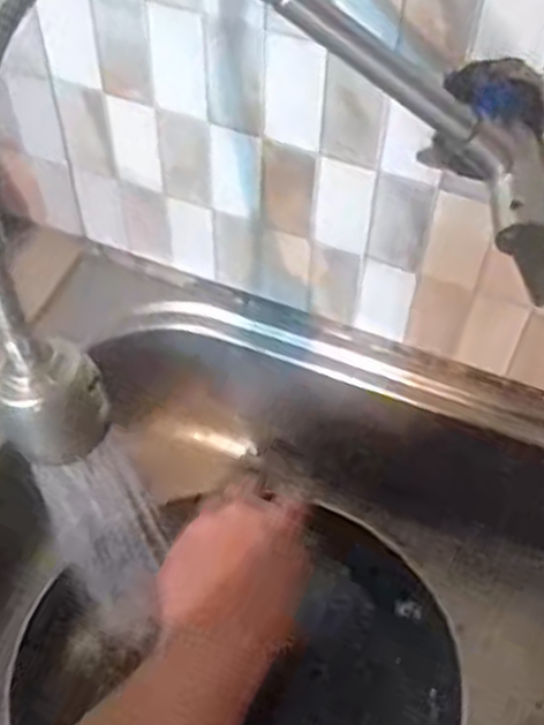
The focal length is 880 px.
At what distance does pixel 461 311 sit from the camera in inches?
23.52

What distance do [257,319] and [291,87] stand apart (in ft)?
0.704

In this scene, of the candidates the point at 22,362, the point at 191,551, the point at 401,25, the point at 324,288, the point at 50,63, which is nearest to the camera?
the point at 22,362

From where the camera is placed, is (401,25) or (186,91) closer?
(401,25)

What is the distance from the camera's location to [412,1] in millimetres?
443

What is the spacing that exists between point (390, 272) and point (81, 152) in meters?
0.238

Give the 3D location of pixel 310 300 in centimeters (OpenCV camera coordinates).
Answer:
(2.8, -4.6, 65.1)

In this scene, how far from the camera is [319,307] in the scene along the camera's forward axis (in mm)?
651

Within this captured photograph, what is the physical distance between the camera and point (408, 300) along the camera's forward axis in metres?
0.608

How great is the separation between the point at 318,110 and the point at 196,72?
0.080 meters

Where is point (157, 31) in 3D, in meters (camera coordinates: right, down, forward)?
(-0.068, -0.195, 0.522)

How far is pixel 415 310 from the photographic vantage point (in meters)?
0.613

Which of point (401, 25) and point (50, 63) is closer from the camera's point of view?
point (401, 25)

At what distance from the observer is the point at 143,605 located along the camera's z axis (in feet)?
1.806

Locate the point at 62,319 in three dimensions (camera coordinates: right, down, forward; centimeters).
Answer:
(-15.9, -3.2, 66.7)

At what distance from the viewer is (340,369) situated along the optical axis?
68.9 cm

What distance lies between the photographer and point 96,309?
0.681m

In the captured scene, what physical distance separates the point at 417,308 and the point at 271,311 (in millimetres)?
118

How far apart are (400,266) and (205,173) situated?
0.144m

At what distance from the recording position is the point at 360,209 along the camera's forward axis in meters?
0.564

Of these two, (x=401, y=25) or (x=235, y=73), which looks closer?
(x=401, y=25)

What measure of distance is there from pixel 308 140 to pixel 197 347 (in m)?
0.254

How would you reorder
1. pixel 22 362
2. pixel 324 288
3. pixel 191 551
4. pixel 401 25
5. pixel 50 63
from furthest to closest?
pixel 324 288, pixel 50 63, pixel 191 551, pixel 401 25, pixel 22 362
